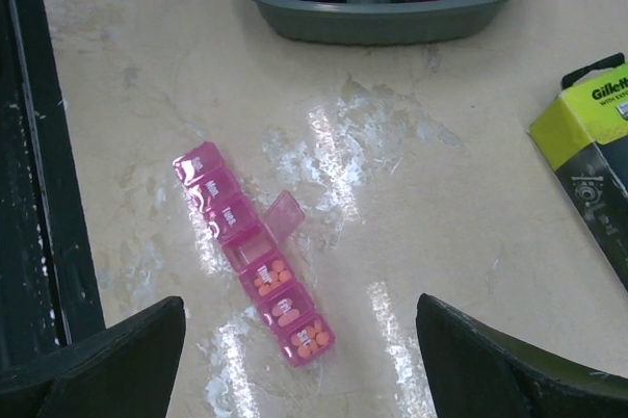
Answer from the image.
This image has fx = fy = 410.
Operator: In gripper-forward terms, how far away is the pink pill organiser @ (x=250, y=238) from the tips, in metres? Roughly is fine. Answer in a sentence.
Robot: In the gripper's forward direction, the gap from the tips to the pink pill organiser @ (x=250, y=238) measures 0.14 metres.
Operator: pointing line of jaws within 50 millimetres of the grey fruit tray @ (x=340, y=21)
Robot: yes
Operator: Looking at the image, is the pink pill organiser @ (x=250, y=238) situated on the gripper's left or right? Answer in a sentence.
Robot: With respect to the fingers, the pink pill organiser @ (x=250, y=238) is located on the left.
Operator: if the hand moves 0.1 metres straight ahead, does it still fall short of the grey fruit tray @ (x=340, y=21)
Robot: yes
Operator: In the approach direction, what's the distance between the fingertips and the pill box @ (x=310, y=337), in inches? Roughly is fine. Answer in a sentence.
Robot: To be level with the pill box @ (x=310, y=337), the gripper must still advance 3 inches.
